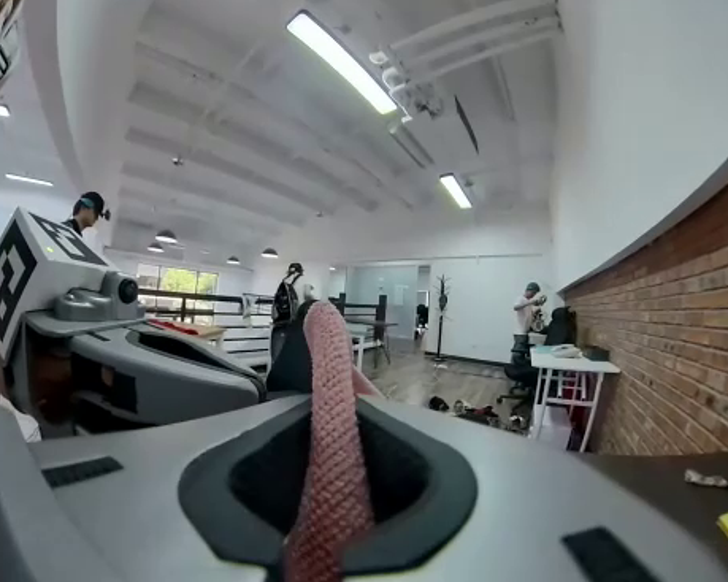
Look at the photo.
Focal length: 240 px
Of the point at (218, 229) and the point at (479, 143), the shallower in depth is the point at (479, 143).
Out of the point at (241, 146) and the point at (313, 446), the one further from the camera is the point at (241, 146).
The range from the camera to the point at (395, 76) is 1.50 m.
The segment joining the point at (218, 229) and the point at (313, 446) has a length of 6.50 m.
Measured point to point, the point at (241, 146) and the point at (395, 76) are 2.87 m apart.
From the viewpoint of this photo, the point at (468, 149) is 2.51 m away.
